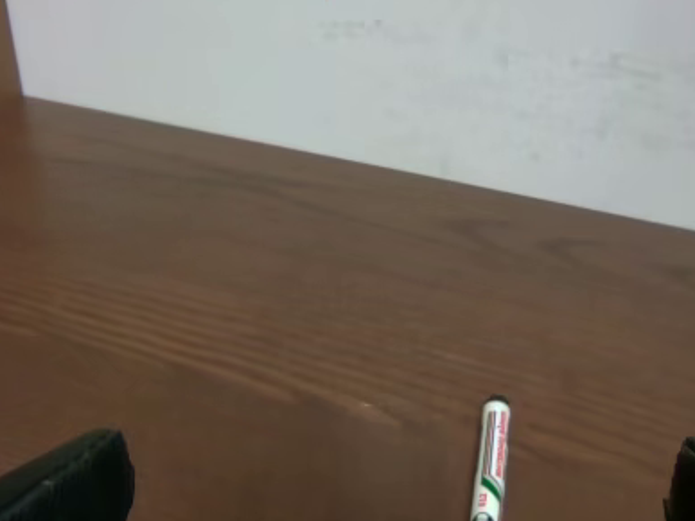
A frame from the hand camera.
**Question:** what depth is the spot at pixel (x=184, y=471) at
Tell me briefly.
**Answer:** I'd say 29.5 cm.

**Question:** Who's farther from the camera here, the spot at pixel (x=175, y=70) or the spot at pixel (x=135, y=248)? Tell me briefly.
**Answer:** The spot at pixel (x=175, y=70), by depth.

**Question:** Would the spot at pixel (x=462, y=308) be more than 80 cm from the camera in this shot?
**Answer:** No

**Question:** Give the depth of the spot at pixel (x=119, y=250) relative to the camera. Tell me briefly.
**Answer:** I'd estimate 46.9 cm.

